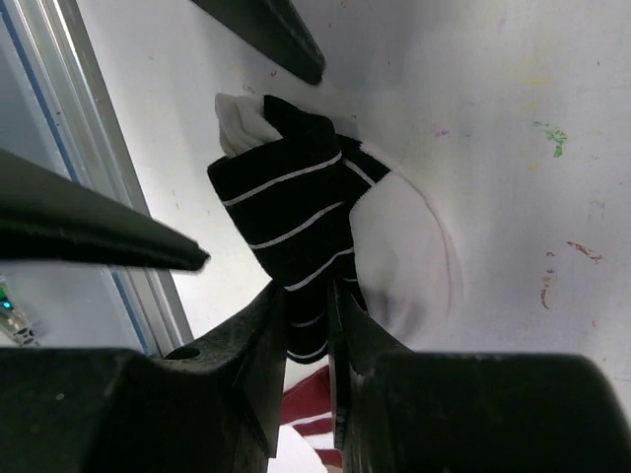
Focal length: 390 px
Q1. What's the sideways correction so the jaws line up with the short black white-striped fabric sock at column 285, row 197?
A1. left: 0.006 meters

